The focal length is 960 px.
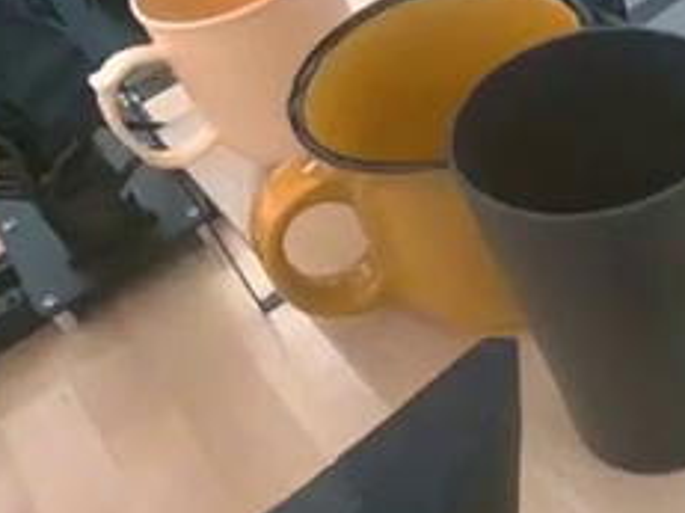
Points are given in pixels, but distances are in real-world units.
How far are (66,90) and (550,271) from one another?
460 millimetres

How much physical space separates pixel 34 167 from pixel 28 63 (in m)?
0.070

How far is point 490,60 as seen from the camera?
15.05 inches

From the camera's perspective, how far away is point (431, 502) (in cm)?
6.9

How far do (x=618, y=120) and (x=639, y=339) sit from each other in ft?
0.197

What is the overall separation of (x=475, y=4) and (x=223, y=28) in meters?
0.106

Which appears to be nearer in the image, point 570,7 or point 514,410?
point 514,410

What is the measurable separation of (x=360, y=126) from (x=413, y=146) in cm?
2.9

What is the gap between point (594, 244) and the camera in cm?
22.5

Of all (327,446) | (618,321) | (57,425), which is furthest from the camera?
(57,425)

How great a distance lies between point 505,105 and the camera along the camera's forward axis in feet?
0.869

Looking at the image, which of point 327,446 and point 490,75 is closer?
point 490,75

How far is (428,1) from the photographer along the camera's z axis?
38.0cm

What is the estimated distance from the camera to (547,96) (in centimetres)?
26.5

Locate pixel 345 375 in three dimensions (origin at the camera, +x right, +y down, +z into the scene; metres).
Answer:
(0.004, 0.069, 0.588)

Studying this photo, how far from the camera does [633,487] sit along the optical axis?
0.303 metres

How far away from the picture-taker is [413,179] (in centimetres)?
33.0

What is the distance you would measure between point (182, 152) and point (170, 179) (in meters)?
0.203

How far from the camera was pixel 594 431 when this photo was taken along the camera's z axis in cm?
29.7

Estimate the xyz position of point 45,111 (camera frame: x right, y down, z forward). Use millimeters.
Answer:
(-169, -87, 628)

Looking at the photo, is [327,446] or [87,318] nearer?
[327,446]

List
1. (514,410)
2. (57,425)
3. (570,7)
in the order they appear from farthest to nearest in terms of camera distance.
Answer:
1. (57,425)
2. (570,7)
3. (514,410)

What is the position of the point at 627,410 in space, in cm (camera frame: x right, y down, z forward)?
(8.3, 4.5, 27.7)
